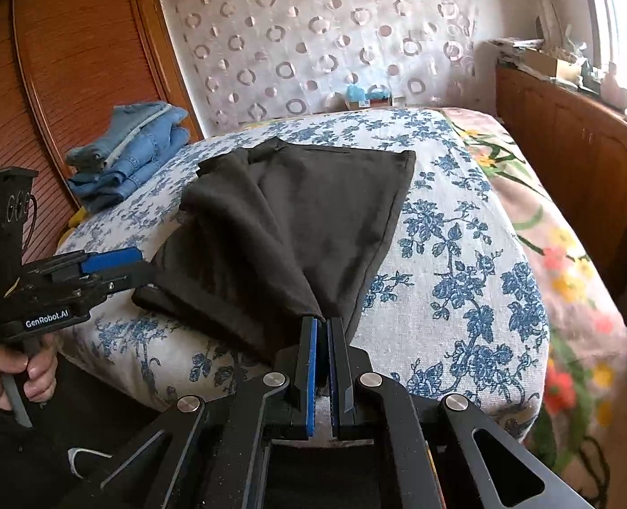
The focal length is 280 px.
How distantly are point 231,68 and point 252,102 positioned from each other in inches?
13.29

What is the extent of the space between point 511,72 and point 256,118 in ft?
6.17

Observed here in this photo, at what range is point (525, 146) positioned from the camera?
1224 millimetres

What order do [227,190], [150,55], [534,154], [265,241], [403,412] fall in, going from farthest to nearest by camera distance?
[534,154] > [150,55] > [227,190] > [265,241] > [403,412]

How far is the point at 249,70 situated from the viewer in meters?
1.69

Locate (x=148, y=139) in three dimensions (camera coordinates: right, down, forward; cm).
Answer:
(-29.8, -20.9, 40.7)

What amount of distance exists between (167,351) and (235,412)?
0.441 ft

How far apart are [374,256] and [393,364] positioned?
0.08m

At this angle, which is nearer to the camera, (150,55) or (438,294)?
(438,294)

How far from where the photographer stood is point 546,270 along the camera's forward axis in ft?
1.36

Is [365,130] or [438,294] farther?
[365,130]

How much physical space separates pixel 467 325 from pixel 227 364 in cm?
14.9

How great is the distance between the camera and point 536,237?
47.8 centimetres

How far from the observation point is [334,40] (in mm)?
1475

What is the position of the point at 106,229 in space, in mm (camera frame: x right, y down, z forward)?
(-329, -41, 353)

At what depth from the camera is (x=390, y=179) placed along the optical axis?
257 millimetres

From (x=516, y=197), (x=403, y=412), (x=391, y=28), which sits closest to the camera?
(x=403, y=412)

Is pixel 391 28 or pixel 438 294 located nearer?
pixel 438 294

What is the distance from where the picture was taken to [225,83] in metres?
1.78

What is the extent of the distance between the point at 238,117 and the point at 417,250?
2.19 m

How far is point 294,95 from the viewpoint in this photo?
179.6cm

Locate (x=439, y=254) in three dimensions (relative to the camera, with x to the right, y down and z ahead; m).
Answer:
(0.093, -0.001, 0.192)

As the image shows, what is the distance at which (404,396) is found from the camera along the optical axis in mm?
69
